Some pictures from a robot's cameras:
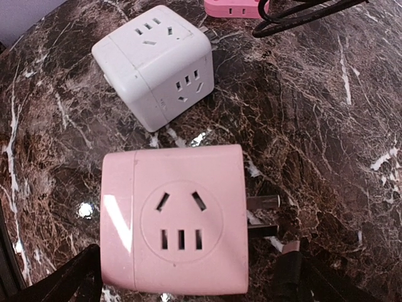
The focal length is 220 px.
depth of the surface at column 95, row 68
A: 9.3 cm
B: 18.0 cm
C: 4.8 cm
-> B
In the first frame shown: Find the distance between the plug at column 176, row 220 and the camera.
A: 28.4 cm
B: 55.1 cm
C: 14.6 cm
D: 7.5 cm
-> D
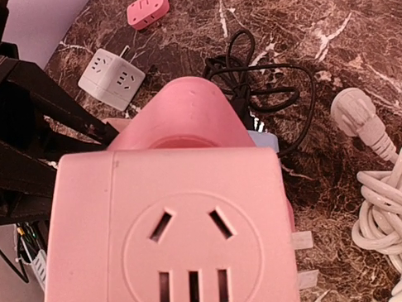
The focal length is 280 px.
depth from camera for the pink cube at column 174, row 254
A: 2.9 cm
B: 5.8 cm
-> B
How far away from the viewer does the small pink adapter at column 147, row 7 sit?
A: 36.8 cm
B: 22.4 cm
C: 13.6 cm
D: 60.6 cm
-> A
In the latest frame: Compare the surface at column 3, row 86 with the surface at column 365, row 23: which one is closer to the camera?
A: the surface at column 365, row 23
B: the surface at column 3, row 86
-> B
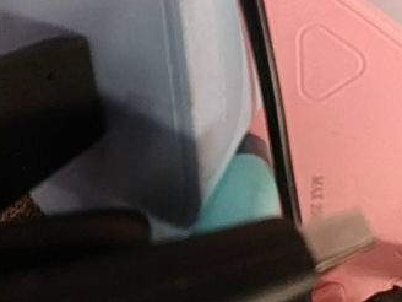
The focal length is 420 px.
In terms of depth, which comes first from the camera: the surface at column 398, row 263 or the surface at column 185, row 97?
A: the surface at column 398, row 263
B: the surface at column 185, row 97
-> B
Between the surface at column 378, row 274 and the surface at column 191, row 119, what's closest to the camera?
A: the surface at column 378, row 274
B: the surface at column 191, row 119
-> B
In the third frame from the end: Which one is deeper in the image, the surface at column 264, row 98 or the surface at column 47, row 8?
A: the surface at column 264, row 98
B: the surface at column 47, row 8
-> B
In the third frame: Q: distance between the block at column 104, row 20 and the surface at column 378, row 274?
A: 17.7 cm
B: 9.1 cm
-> B
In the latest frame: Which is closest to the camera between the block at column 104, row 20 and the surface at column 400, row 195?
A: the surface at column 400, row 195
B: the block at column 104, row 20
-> B
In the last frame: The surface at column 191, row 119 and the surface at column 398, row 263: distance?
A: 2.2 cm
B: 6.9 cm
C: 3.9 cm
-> B
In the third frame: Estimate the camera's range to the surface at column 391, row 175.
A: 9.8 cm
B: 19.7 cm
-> A
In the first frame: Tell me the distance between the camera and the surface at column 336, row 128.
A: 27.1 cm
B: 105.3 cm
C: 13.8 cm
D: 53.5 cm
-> C
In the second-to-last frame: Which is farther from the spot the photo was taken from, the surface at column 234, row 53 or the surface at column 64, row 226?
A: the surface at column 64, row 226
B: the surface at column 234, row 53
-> B
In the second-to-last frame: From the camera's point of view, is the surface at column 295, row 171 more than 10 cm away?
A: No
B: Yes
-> B
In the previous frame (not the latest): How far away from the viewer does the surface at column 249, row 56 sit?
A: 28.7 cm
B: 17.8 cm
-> A
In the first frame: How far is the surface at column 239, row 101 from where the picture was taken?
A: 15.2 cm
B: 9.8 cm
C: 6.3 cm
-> A
